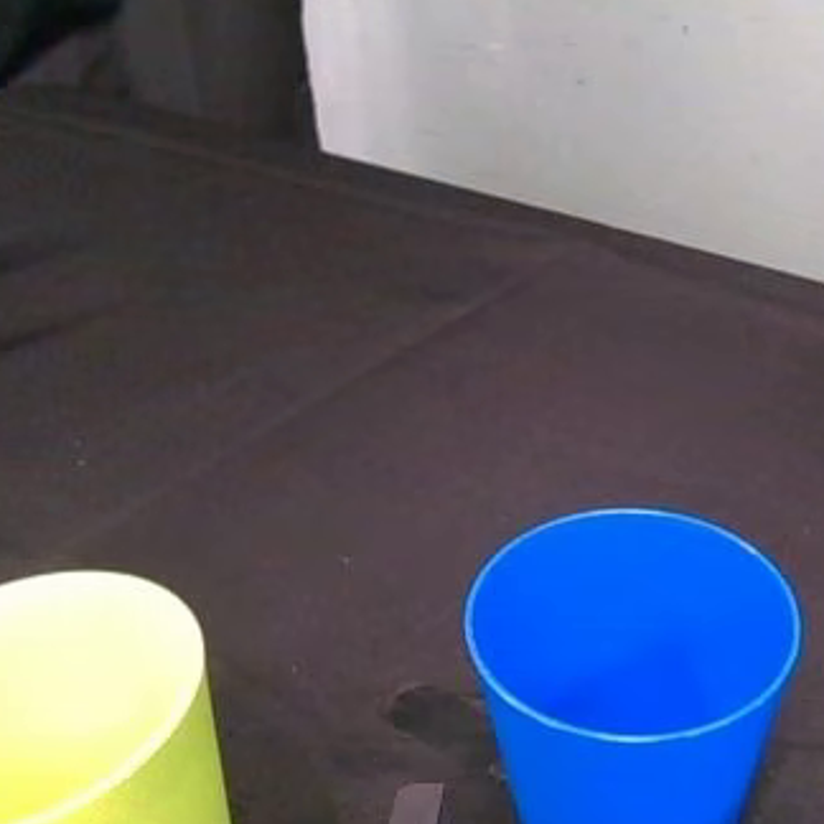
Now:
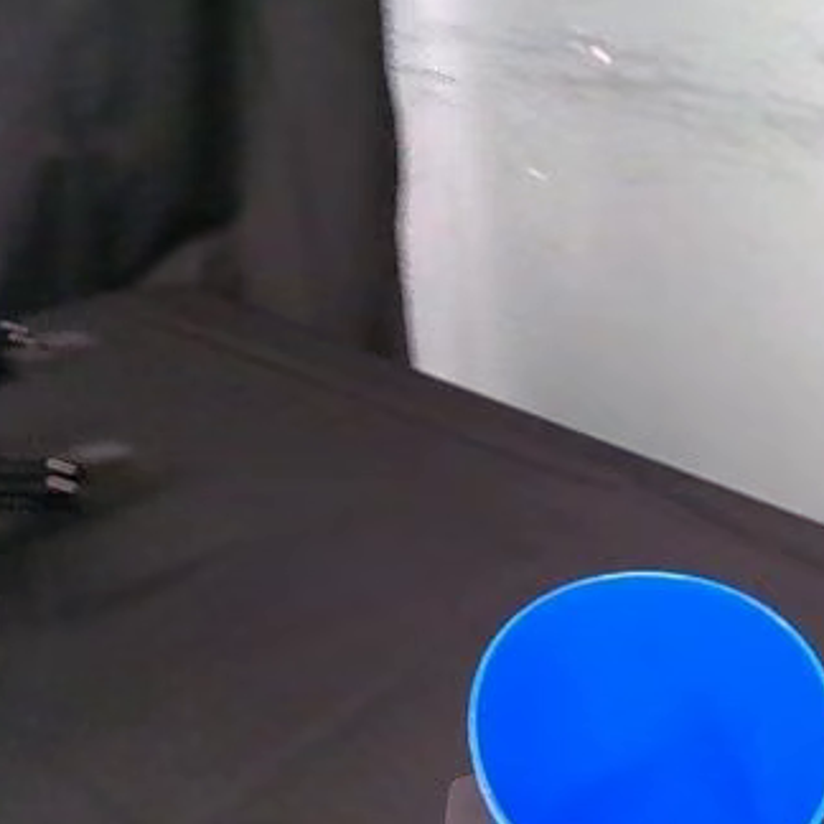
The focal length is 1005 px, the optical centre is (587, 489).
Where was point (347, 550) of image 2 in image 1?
[250, 301]
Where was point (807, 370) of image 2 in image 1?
[743, 163]
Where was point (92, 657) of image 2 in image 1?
out of view
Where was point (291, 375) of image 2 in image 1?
[184, 156]
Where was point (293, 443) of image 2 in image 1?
[188, 213]
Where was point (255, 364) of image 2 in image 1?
[144, 148]
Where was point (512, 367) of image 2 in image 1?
hidden
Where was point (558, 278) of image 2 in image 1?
[477, 84]
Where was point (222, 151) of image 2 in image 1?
out of view
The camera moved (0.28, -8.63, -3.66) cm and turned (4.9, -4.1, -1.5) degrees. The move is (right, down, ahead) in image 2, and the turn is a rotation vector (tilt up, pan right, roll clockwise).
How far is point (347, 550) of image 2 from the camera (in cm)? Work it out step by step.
Same point in image 1: (250, 301)
Lens distortion: small
Without the rotation = (250, 301) rotated by (-4.9, 4.1, 1.5) degrees = (336, 384)
Parallax in y = 384 − 550 = -166 px
Pixels from centre = 384 − 489 = -105 px
Depth = (focal length × move down − pixels from centre × move ahead) ÷ parallax = (1005 × (-8.63) − (-105) × (-3.66)) ÷ (-166) = (-8673.15 − 384.3) ÷ (-166) = -9057.45 ÷ (-166) = 54.6 cm
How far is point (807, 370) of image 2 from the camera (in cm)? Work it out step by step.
Same point in image 1: (743, 163)
Lens distortion: small
Without the rotation = (743, 163) rotated by (-4.9, 4.1, 1.5) degrees = (820, 257)
Parallax in y = 257 − 370 = -113 px
Pixels from centre = 257 − 489 = -232 px
Depth = (focal length × move down − pixels from centre × move ahead) ÷ parallax = (1005 × (-8.63) − (-232) × (-3.66)) ÷ (-113) = (-8673.15 − 849.12) ÷ (-113) = -9522.27 ÷ (-113) = 84.3 cm
